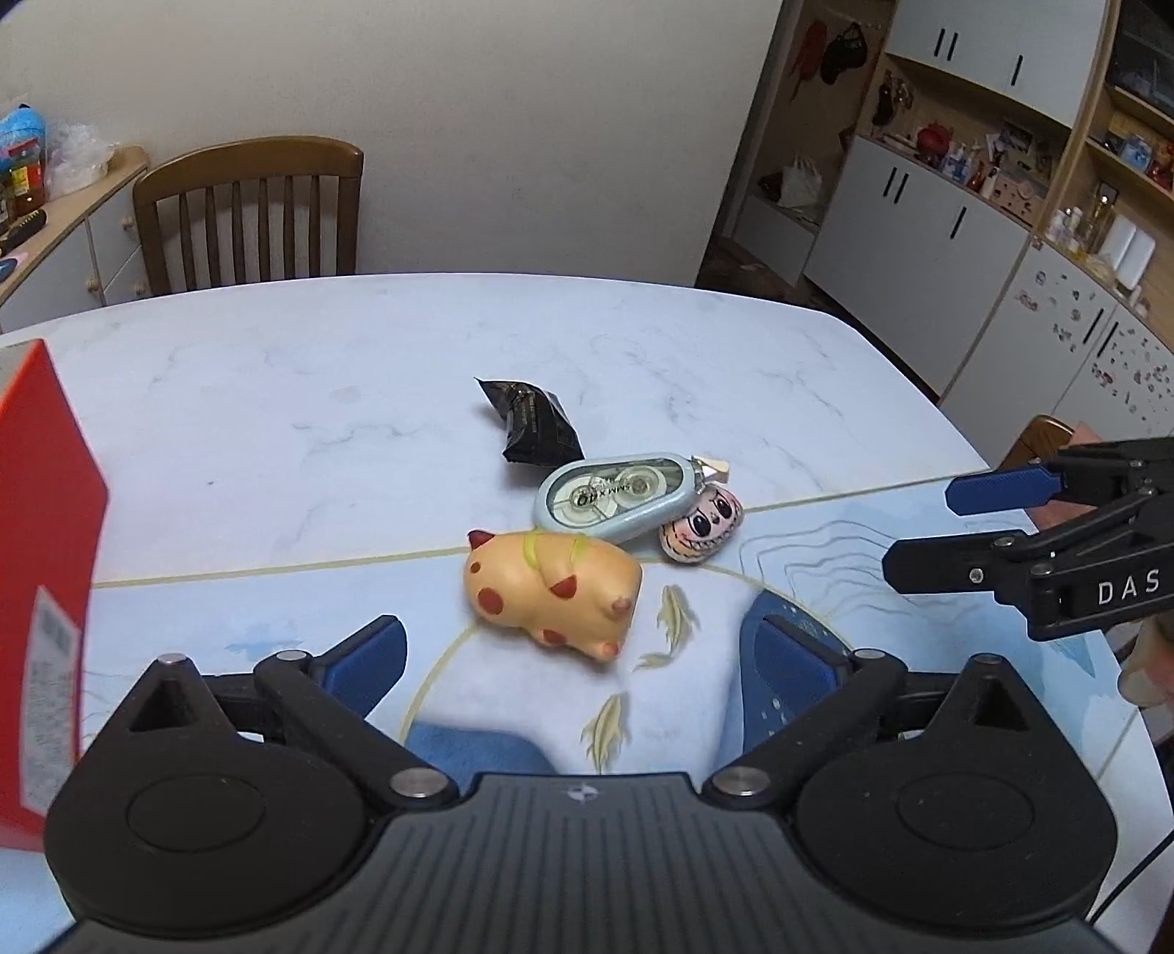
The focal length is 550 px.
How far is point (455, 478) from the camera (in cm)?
29.7
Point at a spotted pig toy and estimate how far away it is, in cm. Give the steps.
Position in the image: (564, 588)
Opposite edges: (466, 562), (632, 610)
Size in the image = √((632 - 466)² + (610 - 562)²) = 173 px
True size ≈ 7.1 cm
Depth = focal length · true size / size in the image = 550 · 7.1 / 173 = 22.6 cm
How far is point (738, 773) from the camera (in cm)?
6.0
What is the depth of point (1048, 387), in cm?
136.3
